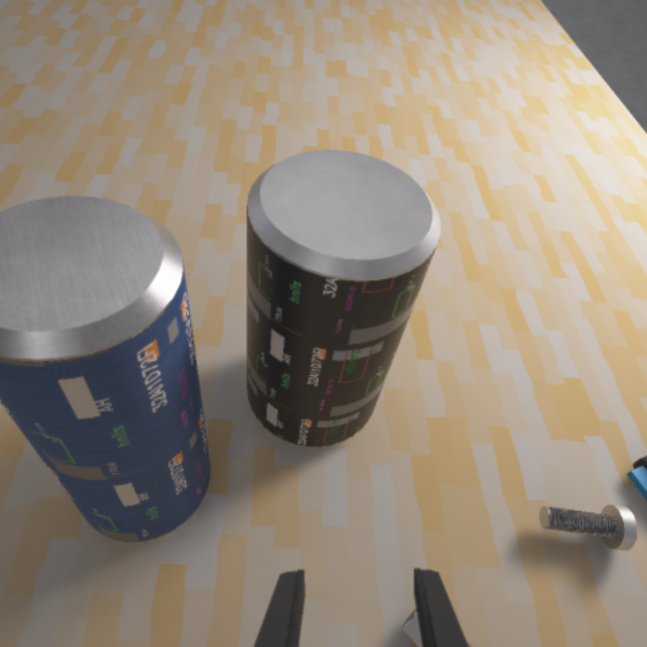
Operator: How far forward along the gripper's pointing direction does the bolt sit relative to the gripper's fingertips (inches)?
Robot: 4.8 in or so.
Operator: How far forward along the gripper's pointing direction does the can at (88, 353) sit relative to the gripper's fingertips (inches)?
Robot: 0.8 in or so.
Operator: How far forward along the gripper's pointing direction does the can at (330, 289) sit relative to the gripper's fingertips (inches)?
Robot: 2.8 in or so.
